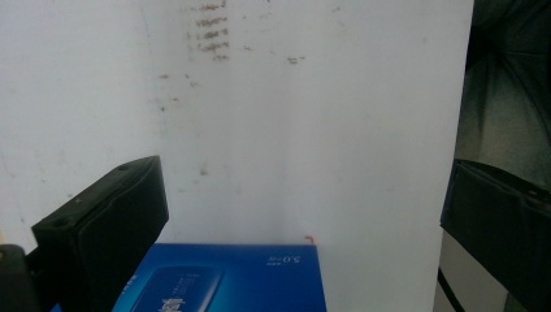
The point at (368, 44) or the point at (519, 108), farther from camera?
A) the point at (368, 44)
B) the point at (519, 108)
B
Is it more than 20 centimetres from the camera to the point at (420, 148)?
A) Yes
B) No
A
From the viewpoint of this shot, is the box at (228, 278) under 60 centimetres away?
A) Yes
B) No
A
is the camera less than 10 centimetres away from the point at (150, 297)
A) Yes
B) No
B
